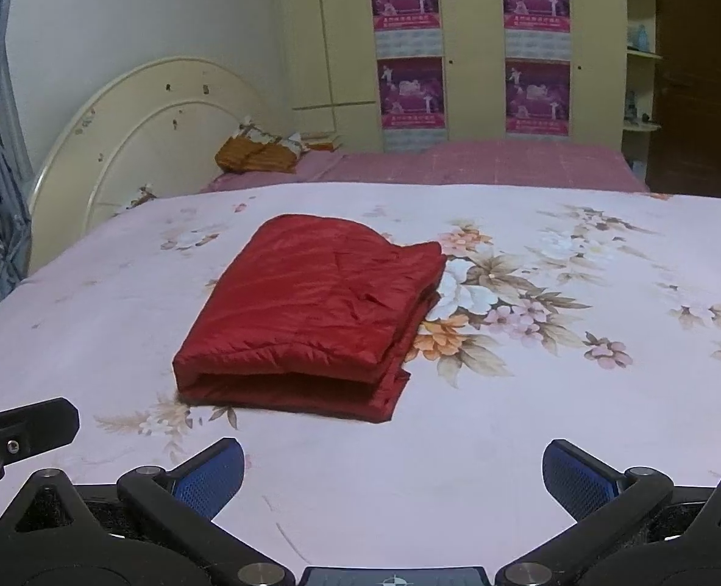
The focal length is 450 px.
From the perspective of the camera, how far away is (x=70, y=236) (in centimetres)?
118.8

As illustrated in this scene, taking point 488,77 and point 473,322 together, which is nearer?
point 473,322

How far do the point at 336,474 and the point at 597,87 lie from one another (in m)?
2.74

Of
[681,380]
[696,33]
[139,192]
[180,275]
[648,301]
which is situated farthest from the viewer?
[696,33]

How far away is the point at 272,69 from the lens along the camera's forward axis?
2435mm

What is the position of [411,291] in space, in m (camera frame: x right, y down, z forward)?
(0.054, -0.002, 0.488)

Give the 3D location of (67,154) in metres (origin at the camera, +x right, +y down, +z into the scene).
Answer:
(-0.901, -0.440, 1.148)

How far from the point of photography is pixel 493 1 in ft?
7.04

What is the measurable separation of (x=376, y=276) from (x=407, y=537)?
289 millimetres

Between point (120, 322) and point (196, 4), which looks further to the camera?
point (196, 4)

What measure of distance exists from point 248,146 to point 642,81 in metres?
2.59

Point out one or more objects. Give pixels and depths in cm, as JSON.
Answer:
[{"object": "sheet", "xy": [608, 430], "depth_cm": 34.2}]

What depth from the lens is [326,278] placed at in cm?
49.6

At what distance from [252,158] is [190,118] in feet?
1.22

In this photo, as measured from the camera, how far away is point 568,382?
402 millimetres

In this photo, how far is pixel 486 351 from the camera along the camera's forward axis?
1.504 ft

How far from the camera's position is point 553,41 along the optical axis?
2.18 meters

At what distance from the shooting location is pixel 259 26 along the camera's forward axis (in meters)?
2.22
